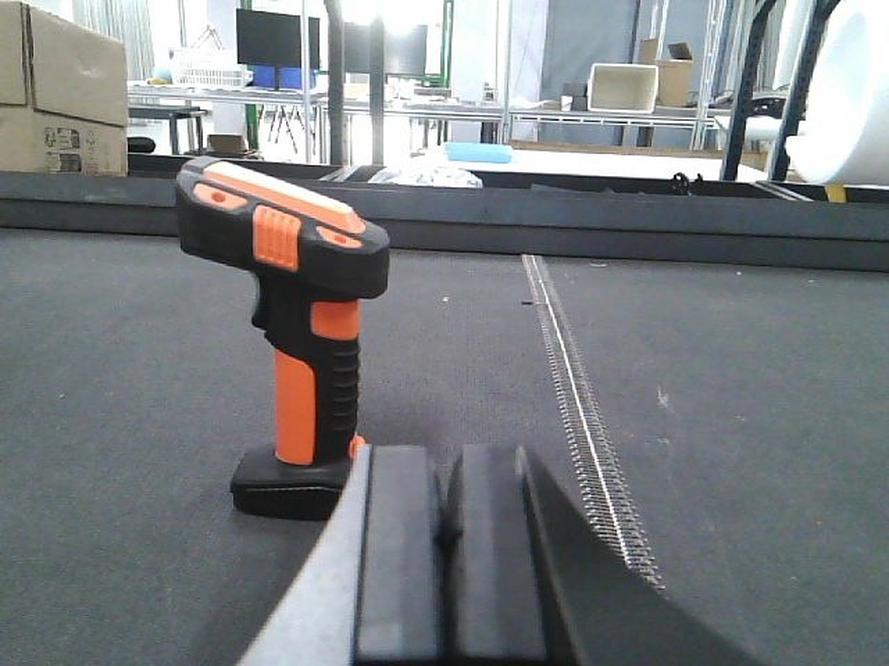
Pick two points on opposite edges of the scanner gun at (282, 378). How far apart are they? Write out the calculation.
Physical size ≈ 17.7 cm
Edge pixels: (282, 181), (282, 515)
Apparent size = 515 − 181 = 334 px
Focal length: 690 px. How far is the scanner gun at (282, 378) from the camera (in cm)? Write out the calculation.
Depth = focal length × physical size ÷ apparent size = 690 × 17.7 ÷ 334 = 36.6 cm
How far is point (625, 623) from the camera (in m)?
0.07
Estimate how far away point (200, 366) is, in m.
0.55
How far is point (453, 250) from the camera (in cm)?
93.8
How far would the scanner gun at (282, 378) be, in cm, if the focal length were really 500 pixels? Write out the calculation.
Depth = focal length × physical size ÷ apparent size = 500 × 17.7 ÷ 334 = 26.5 cm
